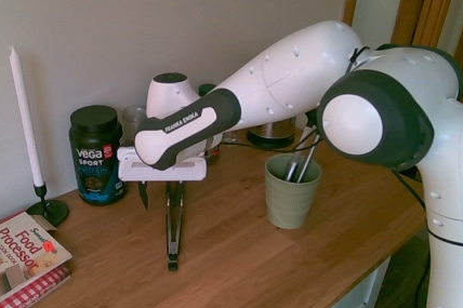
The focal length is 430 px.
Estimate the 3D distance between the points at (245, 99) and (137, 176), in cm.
40.9
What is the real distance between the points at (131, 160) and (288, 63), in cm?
46.6
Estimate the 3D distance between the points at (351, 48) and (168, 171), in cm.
52.3
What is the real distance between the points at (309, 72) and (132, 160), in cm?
48.7
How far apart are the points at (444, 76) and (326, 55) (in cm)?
12.9
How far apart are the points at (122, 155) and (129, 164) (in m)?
0.026
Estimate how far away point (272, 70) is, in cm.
59.1
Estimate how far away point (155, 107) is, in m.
0.856
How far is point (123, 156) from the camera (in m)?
0.938
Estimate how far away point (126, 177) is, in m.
0.968
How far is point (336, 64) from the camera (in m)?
0.531
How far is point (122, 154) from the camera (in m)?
0.946
